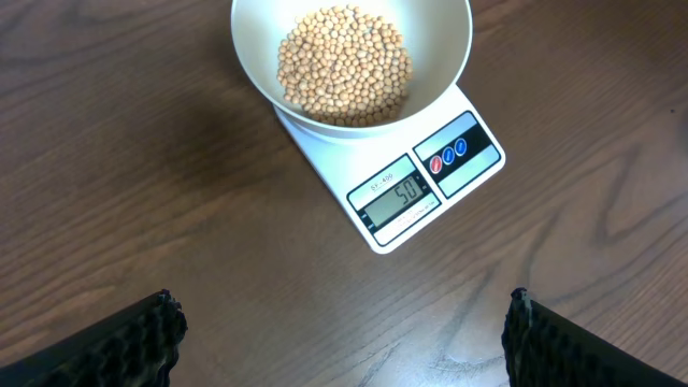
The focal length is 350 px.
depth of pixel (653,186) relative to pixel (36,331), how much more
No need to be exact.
2 inches.
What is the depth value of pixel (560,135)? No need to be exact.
14 inches.
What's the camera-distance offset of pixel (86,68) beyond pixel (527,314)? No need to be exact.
9 inches.
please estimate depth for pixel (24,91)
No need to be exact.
13 inches.
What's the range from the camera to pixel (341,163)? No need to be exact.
12 inches.
